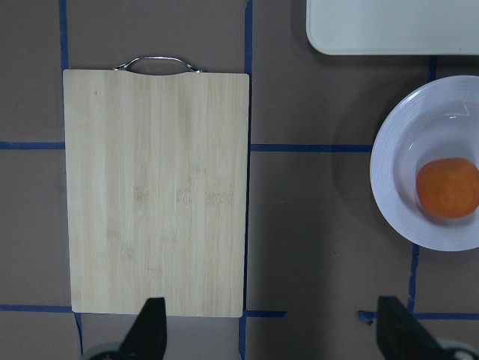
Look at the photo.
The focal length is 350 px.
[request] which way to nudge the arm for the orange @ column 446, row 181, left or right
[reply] right
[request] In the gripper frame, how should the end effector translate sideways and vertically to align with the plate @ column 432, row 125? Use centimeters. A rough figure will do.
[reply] right by 24cm, up by 10cm
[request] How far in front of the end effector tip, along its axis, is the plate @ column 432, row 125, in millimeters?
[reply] 309mm
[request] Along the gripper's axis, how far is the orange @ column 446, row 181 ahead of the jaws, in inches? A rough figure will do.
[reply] 10in
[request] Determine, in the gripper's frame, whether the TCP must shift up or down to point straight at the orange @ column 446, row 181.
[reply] up
